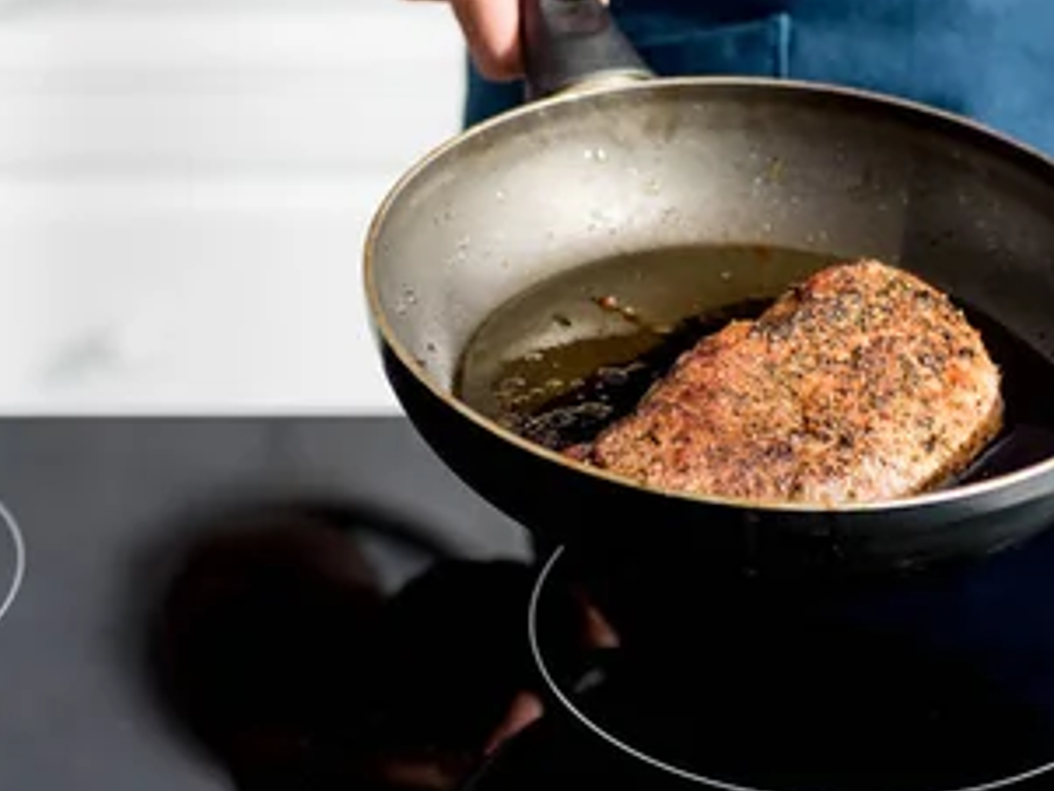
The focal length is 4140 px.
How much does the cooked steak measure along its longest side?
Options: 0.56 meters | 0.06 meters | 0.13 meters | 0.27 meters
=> 0.13 meters
